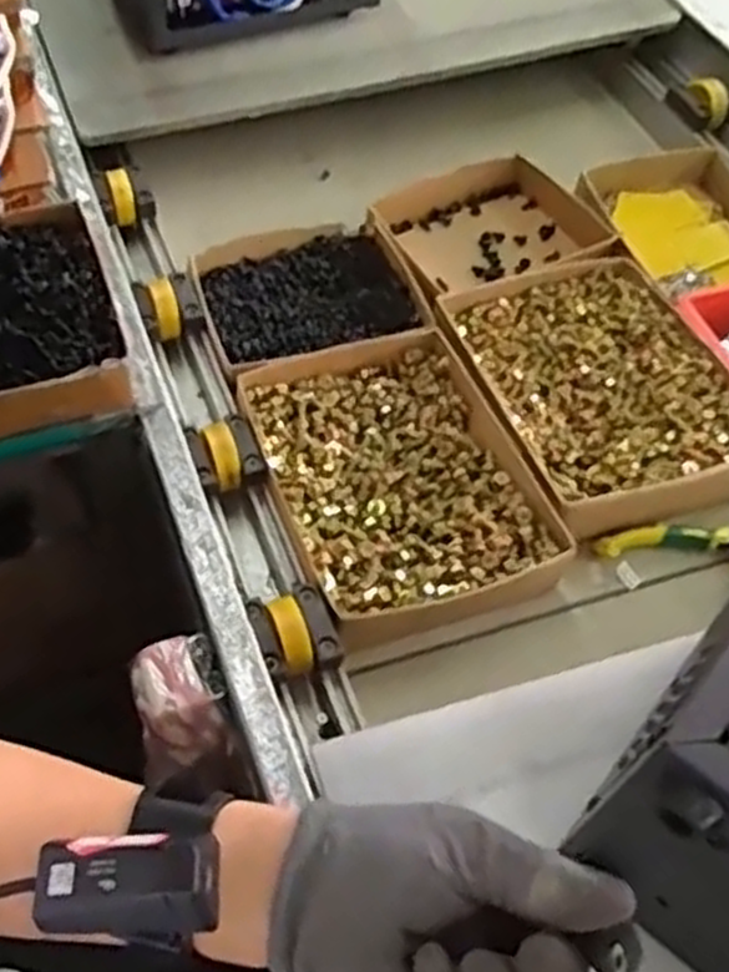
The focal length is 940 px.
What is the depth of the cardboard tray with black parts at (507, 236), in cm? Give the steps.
Endpoints: (369, 209), (618, 241)
True size ≈ 22.0 cm
Size in pixels = √((618 − 369)² + (241 − 209)²) = 251 px
Depth = focal length × true size / size in pixels = 940 × 22.0 / 251 = 82.4 cm
